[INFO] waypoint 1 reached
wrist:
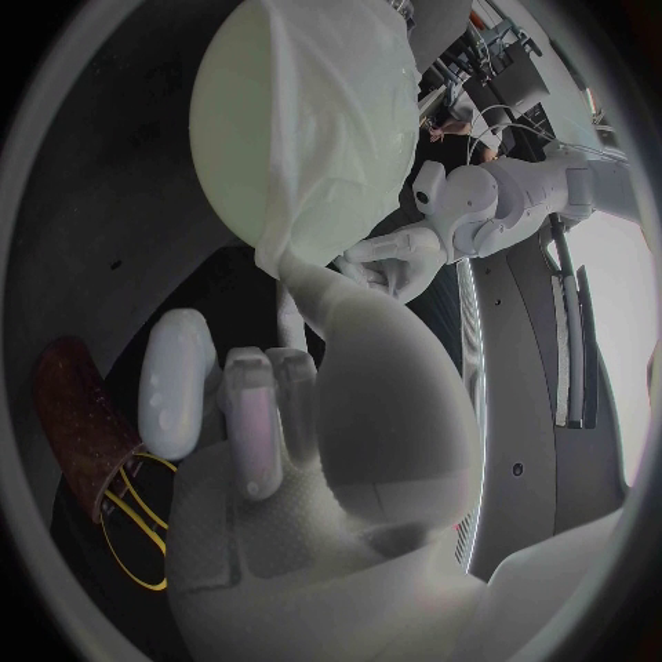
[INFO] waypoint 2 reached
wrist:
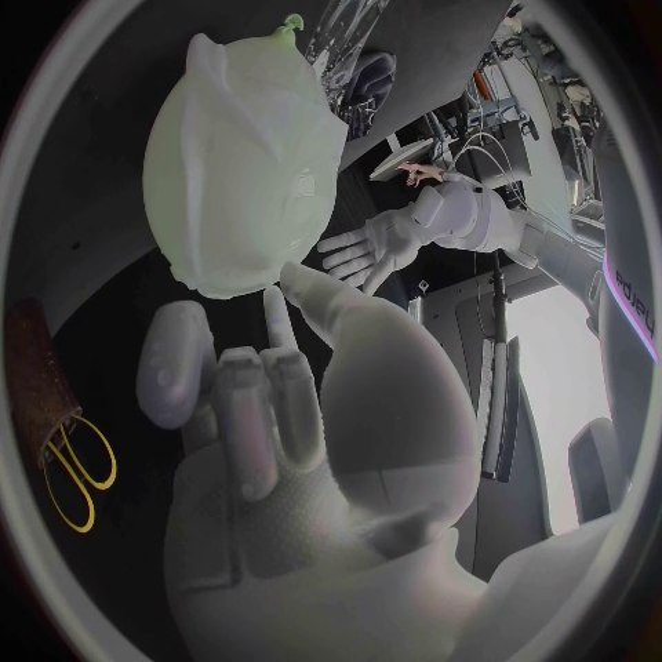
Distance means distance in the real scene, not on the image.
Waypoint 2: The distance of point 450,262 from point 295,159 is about 300 cm.
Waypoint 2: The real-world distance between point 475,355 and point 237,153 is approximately 210 cm.
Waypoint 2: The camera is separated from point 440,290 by 257 cm.
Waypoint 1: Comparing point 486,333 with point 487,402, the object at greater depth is point 486,333.
